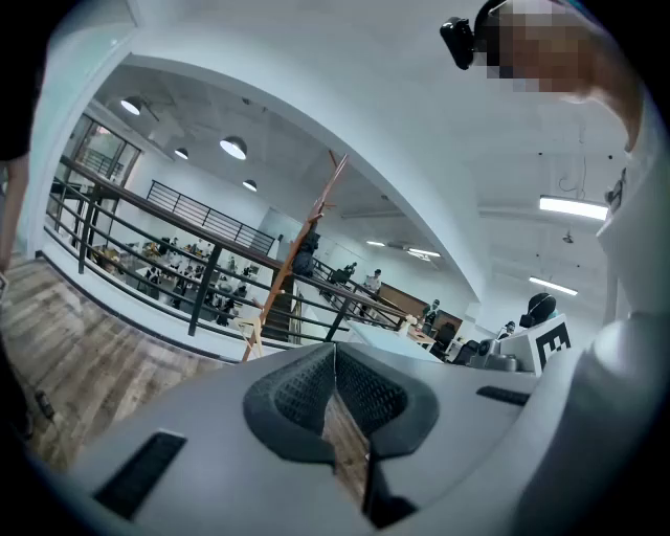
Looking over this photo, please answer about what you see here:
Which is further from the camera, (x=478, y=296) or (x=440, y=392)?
(x=478, y=296)

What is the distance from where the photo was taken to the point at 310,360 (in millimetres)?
83

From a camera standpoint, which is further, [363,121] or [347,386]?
[363,121]

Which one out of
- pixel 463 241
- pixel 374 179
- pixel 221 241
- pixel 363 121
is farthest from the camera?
pixel 463 241

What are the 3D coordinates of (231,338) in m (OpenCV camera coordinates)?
(-1.240, 0.872, 1.605)

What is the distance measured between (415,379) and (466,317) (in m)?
6.899

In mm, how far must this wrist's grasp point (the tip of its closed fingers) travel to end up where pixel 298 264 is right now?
734

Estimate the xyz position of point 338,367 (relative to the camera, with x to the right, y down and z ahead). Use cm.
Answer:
(0.2, 6.9, 9.6)

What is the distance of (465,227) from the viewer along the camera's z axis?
2745 millimetres

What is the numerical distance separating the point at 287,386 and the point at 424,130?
275.2 cm

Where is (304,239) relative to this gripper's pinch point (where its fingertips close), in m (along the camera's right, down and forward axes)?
(-0.174, -0.197, 0.714)

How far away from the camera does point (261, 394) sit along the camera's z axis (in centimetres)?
5.3

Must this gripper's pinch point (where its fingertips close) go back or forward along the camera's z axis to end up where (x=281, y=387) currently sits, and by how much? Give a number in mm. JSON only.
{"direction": "back", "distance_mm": 50}

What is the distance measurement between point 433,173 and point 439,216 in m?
0.675

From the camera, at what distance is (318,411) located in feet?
0.262

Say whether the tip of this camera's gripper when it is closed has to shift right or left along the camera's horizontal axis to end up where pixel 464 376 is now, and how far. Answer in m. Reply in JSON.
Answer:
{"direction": "right", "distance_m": 0.051}

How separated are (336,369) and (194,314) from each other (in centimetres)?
175.2

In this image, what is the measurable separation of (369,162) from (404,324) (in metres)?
2.127

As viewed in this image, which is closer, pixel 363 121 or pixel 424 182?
pixel 363 121

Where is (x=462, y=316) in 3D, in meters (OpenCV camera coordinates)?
(4.509, 1.804, 4.614)

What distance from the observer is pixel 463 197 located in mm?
2462

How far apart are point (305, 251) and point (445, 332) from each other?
653.8 centimetres

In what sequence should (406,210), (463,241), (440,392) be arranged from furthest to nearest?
(463,241) > (406,210) > (440,392)

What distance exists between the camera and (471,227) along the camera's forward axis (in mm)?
2888

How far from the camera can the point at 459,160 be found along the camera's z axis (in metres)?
1.963

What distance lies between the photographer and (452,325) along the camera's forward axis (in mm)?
4933

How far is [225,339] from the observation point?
5.024 feet
